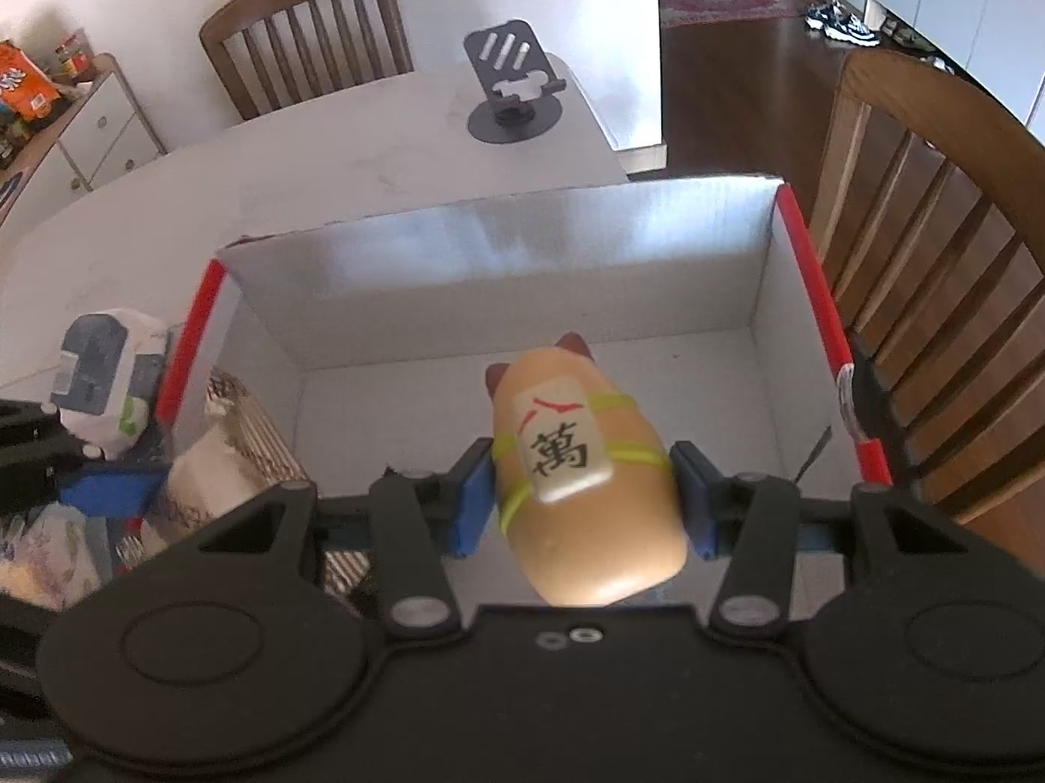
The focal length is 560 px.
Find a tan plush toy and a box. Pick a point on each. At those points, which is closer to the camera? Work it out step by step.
Tan plush toy: at (585, 480), depth ≈ 11.3 cm
Box: at (364, 331), depth ≈ 29.4 cm
Comparison: 11.3 < 29.4
Closer: tan plush toy
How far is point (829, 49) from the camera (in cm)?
195.1
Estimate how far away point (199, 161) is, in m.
0.503
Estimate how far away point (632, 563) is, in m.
0.110
